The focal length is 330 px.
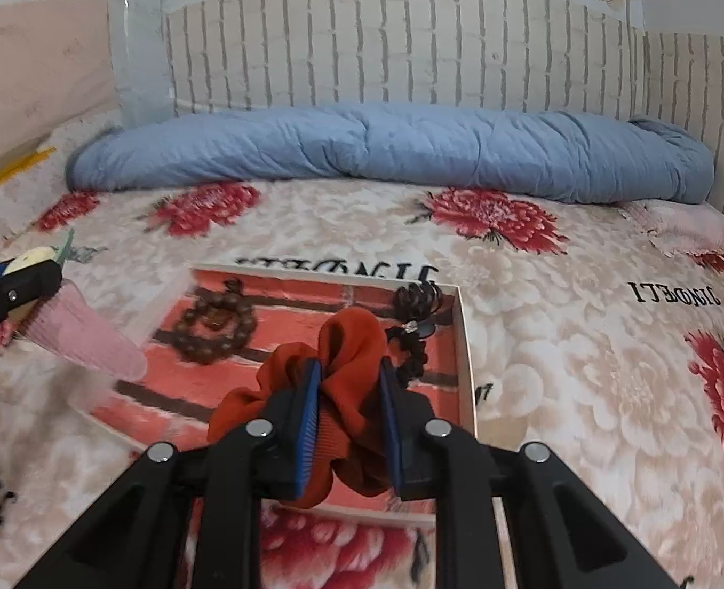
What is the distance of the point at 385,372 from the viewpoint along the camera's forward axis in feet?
0.345

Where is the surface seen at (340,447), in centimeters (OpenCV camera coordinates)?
(-0.6, 4.7, 9.3)

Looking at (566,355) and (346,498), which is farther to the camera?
(566,355)

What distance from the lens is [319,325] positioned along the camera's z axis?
1.112ft

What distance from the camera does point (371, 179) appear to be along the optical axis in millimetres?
695

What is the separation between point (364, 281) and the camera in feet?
1.171

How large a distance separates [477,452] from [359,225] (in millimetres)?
480

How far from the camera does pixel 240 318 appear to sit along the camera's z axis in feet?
1.053

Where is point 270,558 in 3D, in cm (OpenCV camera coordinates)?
(-5.8, 17.7, 16.0)

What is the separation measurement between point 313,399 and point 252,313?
0.862 feet

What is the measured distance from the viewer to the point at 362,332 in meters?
0.114

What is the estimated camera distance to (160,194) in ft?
2.311

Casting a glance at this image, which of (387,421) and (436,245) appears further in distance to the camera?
(436,245)

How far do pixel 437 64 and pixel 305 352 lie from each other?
109.2 cm

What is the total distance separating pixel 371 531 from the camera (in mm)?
183

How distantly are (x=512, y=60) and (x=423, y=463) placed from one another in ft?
3.909

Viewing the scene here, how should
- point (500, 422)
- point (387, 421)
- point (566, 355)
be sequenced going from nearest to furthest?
1. point (387, 421)
2. point (500, 422)
3. point (566, 355)

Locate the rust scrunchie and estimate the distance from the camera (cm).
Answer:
(346,351), 11.0 cm
